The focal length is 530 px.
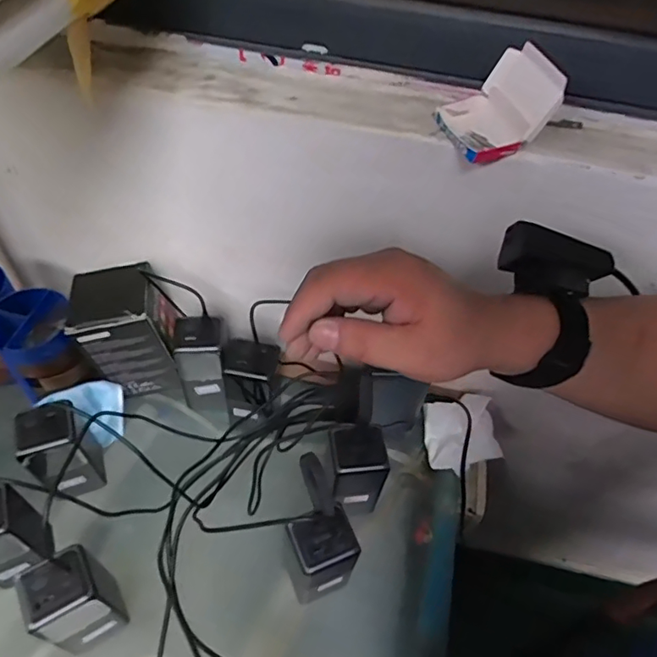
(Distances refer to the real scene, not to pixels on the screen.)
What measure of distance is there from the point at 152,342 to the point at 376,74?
1.153 ft

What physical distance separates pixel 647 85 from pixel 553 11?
0.350 feet

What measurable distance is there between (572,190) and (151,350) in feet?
1.47

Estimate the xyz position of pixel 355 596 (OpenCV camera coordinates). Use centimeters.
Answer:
(3.3, 33.0, 65.8)

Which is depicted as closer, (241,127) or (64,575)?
(64,575)

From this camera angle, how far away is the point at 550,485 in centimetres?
85.9

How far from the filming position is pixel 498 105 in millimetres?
447

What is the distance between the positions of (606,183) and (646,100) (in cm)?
11.1

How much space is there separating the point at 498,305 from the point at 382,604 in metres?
0.48

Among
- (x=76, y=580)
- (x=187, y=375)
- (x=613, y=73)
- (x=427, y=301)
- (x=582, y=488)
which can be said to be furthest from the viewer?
(x=582, y=488)

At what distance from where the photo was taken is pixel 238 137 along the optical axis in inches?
19.03

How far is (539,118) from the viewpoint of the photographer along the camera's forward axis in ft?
1.39

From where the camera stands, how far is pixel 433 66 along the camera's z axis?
499 mm

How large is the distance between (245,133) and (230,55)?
0.221 feet

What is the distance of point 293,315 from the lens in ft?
1.01

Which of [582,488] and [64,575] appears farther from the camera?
[582,488]

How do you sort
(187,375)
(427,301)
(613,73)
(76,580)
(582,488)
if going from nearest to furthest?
(427,301) < (76,580) < (613,73) < (187,375) < (582,488)

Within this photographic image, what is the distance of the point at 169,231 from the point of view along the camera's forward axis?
1.958 feet

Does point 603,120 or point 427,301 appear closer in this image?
point 427,301

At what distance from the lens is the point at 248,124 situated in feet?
1.52

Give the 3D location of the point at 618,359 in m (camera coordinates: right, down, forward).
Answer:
(0.200, 0.021, 0.369)

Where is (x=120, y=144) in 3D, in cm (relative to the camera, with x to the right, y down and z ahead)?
(-20.2, -17.9, 51.9)

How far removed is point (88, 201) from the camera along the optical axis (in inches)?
22.91
